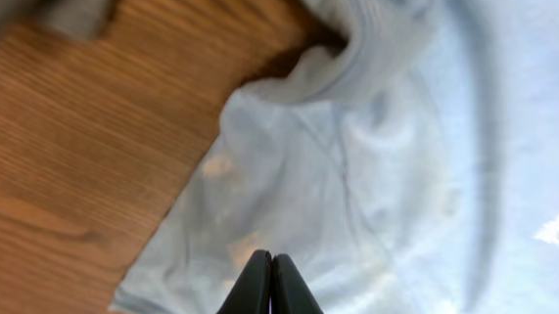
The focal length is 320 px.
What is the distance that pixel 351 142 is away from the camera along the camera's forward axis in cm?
16.7

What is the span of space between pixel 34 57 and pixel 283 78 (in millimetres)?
127

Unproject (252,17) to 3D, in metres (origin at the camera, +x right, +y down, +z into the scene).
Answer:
(-0.013, -0.067, 0.151)

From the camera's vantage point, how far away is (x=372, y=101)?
0.528ft

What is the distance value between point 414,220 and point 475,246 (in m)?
0.040

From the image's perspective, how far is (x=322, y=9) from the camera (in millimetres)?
149

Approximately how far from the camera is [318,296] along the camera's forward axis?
194mm

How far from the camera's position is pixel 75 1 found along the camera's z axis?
12.5 centimetres

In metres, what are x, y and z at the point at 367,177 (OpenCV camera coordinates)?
(0.047, 0.011, 0.172)

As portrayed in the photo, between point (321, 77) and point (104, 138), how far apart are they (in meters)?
0.120

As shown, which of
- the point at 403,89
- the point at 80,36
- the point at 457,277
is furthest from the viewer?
the point at 457,277

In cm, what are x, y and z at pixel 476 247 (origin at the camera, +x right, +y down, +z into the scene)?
(11.3, 5.2, 18.3)

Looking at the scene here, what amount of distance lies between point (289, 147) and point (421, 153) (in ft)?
0.228

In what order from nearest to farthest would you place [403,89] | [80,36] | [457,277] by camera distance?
[80,36]
[403,89]
[457,277]

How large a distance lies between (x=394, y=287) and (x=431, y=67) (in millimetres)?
127

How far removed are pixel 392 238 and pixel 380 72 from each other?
3.63 inches

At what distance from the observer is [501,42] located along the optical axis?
0.499 ft

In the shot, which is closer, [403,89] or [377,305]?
[403,89]

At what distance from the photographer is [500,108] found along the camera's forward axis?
0.161 m

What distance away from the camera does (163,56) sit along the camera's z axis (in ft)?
0.513

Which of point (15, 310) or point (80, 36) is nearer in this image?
point (80, 36)

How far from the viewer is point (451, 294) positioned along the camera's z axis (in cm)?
19.2
